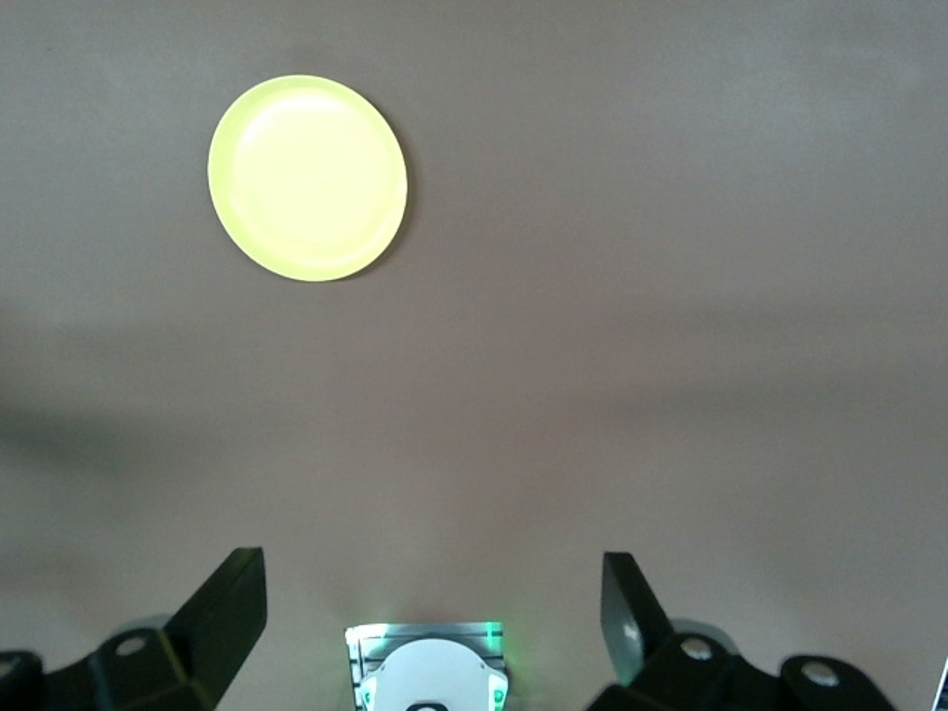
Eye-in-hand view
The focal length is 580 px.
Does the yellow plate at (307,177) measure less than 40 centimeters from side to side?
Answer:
yes
